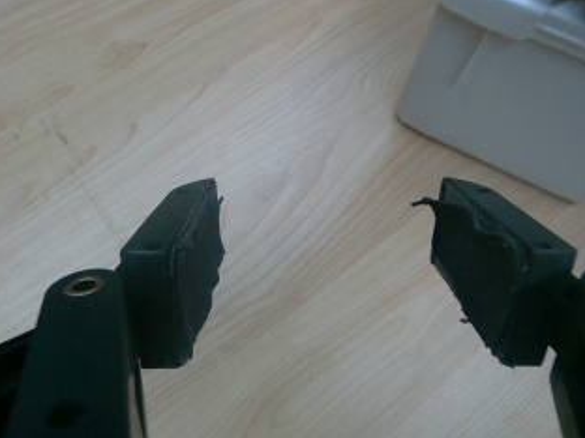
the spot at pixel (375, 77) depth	32.9cm
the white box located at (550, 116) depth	23.6cm
